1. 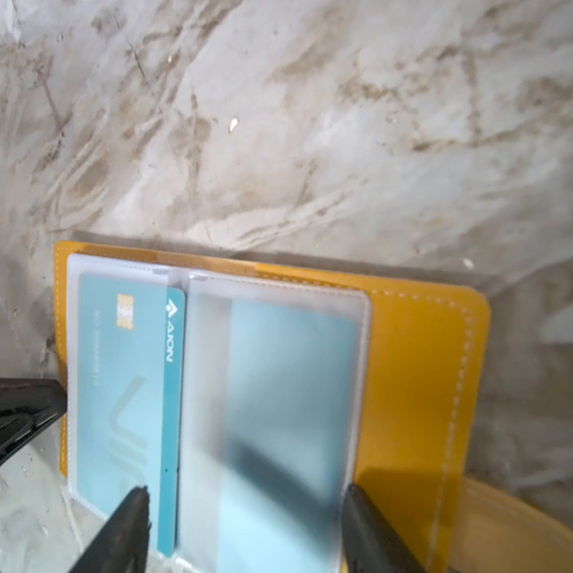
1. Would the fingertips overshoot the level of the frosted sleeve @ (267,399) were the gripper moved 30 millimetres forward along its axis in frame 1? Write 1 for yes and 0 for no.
1
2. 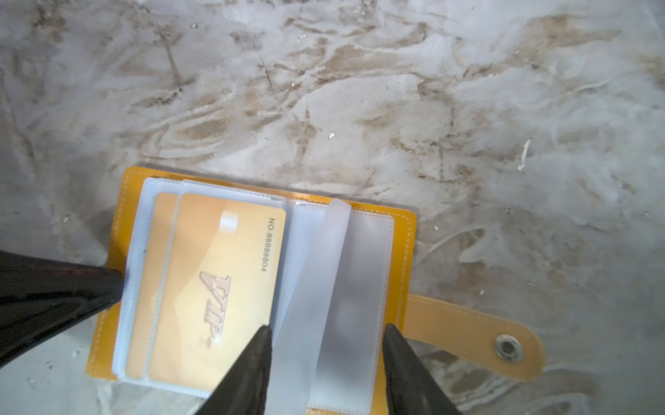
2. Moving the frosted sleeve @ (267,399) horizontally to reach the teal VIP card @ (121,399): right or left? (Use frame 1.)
left
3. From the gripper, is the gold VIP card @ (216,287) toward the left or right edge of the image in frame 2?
left
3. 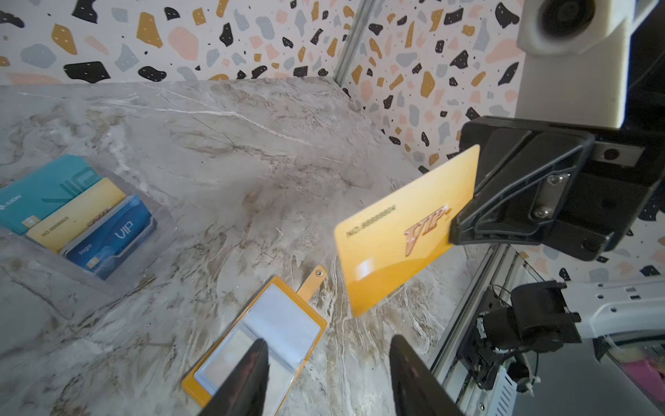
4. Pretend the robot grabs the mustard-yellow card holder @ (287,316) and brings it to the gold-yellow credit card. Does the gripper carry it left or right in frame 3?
right
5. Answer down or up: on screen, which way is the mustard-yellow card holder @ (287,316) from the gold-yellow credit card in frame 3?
down
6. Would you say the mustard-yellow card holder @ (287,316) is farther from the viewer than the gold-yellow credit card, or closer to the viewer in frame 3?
farther
